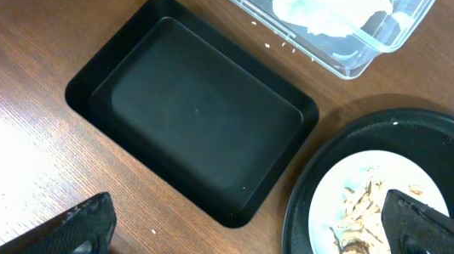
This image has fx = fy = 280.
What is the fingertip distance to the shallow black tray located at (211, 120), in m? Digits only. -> 0.284
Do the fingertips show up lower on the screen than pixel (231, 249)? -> no
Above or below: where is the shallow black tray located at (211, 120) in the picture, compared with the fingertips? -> above
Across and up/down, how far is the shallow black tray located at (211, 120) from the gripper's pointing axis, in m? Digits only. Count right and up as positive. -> -0.053, -0.107
